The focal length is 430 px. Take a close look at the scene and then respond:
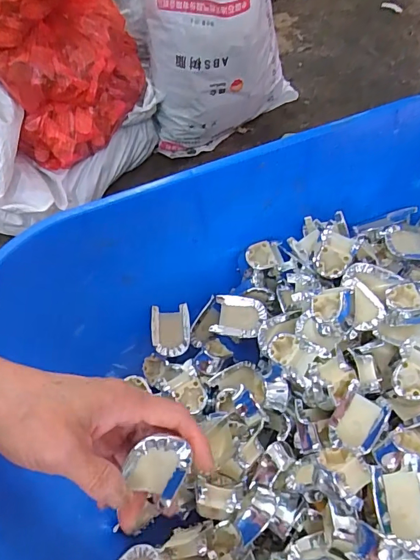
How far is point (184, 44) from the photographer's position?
42.77 inches

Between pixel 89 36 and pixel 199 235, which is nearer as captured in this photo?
pixel 199 235

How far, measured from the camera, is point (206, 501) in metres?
0.348

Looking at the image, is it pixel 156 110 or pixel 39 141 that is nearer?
pixel 39 141

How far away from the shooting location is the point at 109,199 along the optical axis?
1.261 ft

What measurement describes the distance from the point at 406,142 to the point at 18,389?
45.5cm

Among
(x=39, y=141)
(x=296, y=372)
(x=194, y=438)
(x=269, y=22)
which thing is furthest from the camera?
(x=269, y=22)

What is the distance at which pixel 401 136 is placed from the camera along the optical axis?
0.467 metres

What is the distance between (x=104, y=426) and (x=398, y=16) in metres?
2.089

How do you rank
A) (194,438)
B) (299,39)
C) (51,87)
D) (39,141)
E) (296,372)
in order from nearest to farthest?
(194,438) → (296,372) → (51,87) → (39,141) → (299,39)

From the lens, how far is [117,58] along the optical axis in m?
1.033

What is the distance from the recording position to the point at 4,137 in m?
0.962

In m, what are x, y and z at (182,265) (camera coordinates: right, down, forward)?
(-0.029, -0.015, 0.451)

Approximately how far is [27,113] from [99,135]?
17.2 cm

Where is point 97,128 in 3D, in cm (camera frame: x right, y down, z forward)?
(-28.7, -38.5, 108.3)

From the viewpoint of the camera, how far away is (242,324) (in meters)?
0.440

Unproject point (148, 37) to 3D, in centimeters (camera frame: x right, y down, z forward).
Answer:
(-17.3, -67.6, 118.9)

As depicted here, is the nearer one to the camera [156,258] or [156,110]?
[156,258]

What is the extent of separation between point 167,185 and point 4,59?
30.77 inches

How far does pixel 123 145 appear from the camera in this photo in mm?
1182

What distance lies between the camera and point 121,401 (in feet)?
0.808

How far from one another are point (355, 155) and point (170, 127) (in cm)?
86.6

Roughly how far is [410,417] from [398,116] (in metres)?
0.308
